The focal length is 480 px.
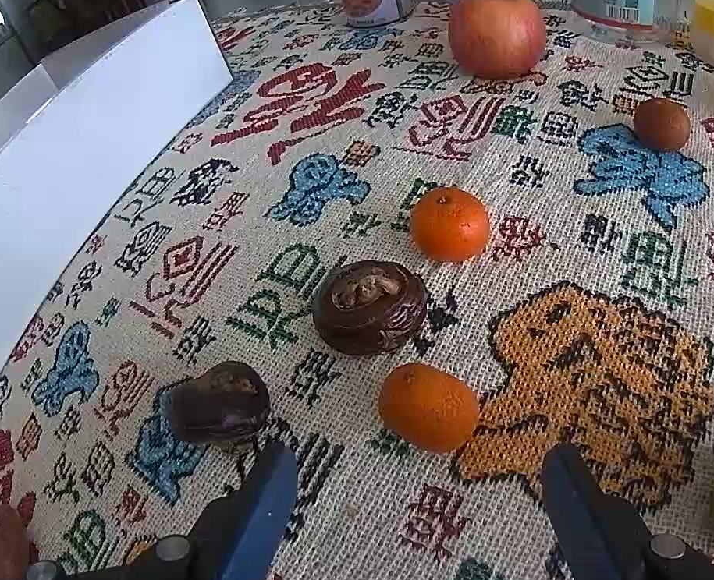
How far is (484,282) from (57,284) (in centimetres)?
28.2

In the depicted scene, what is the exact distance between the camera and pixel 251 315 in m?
0.216

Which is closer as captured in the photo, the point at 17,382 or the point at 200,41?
the point at 17,382

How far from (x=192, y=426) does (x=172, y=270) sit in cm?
12.0

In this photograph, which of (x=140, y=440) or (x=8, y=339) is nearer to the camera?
(x=140, y=440)

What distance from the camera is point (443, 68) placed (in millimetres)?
316

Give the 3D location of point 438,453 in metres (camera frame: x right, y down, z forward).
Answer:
(0.025, 0.051, 0.143)

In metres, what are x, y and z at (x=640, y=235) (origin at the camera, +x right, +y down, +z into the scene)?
(0.122, -0.026, 0.182)

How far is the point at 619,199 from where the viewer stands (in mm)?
197

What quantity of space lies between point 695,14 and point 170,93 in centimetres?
40.7

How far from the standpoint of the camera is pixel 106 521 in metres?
0.170

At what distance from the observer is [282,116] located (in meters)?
0.328

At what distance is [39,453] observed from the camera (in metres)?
0.204

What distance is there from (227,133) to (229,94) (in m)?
0.074

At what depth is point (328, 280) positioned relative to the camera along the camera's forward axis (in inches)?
7.34

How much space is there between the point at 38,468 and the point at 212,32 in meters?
0.356

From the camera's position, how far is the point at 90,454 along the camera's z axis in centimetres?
19.3

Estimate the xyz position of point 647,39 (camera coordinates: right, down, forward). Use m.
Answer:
(0.212, -0.199, 0.281)

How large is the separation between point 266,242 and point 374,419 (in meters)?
0.117

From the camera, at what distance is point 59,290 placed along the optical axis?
0.941 feet

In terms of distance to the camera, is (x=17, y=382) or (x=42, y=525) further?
(x=17, y=382)

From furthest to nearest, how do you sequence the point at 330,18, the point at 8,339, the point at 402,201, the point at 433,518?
the point at 330,18 → the point at 8,339 → the point at 402,201 → the point at 433,518

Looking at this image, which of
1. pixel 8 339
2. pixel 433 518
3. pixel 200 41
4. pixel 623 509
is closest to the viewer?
pixel 623 509
